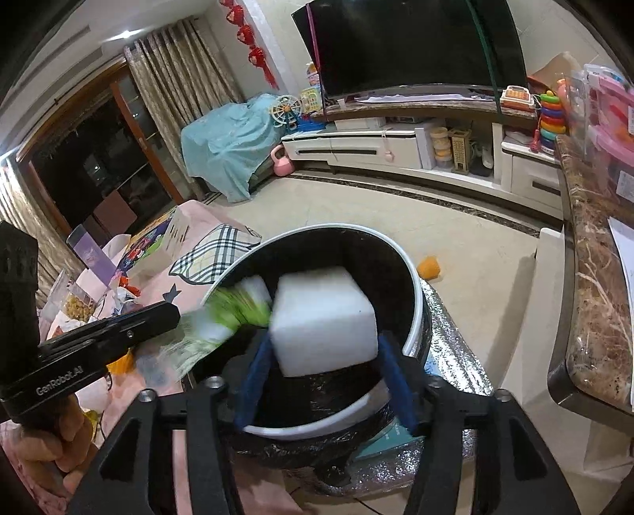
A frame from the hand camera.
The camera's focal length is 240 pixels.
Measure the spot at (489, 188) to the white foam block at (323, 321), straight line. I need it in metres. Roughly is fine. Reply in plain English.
A straight line from the spot at (489, 188) to the white foam block at (323, 321) would be 1.07 m long.
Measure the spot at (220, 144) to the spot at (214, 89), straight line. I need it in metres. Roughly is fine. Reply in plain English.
A straight line from the spot at (220, 144) to the spot at (214, 89) would be 1.08 m long.
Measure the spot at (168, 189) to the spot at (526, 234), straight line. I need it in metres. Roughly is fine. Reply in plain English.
A straight line from the spot at (168, 189) to the spot at (526, 234) would be 3.09 m long.
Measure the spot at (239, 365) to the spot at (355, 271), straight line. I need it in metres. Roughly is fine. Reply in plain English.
A straight line from the spot at (239, 365) to the spot at (355, 271) would be 0.19 m long.
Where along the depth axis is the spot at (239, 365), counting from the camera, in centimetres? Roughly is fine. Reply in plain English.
Measured from the camera, the spot at (239, 365) is 9 cm away.
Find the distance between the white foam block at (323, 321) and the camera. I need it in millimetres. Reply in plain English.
The white foam block at (323, 321) sits 99 mm from the camera.
